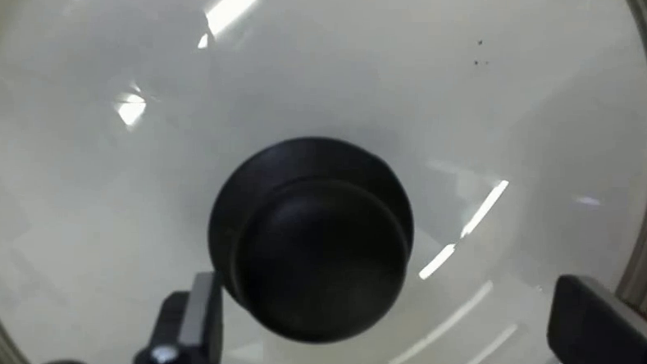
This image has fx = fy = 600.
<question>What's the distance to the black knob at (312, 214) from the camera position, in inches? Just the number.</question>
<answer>6.5</answer>
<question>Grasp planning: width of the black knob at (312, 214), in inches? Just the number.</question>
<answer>2.3</answer>
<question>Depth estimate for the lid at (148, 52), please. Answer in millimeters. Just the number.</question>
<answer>199</answer>
